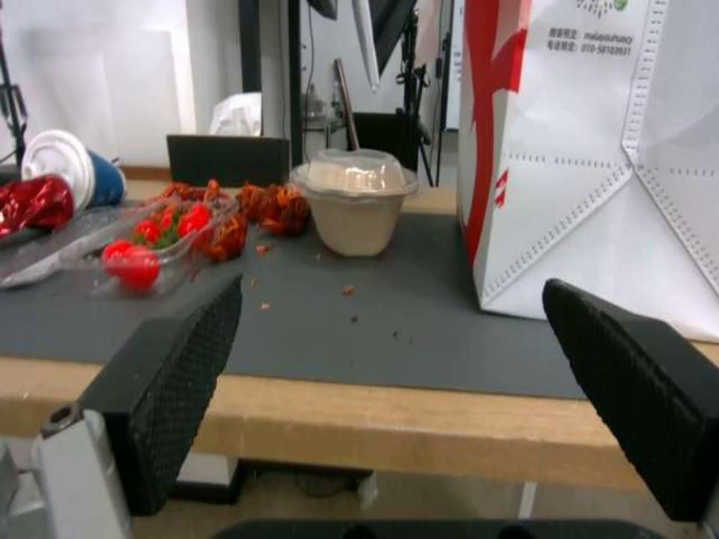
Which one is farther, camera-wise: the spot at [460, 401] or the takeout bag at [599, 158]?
the takeout bag at [599, 158]
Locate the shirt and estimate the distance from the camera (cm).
not in frame
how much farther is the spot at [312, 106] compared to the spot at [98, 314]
166.9 cm
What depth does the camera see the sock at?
not found
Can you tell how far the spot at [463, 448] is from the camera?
19.7 cm
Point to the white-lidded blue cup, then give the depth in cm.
[67, 170], 51.0 cm
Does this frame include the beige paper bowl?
yep
